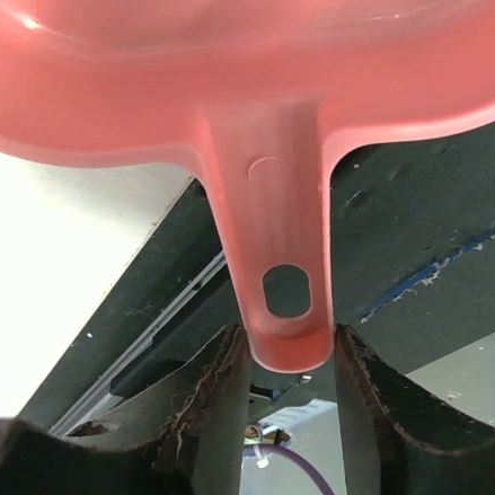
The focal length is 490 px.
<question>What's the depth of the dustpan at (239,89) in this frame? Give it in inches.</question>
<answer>Close to 4.1 inches.</answer>
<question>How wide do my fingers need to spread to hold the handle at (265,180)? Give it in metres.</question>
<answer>Looks like 0.026 metres.</answer>
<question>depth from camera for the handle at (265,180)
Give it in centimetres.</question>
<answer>It's roughly 11.2 centimetres from the lens.</answer>
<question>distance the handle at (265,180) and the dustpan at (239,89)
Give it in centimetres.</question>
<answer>2.0 centimetres or so.</answer>
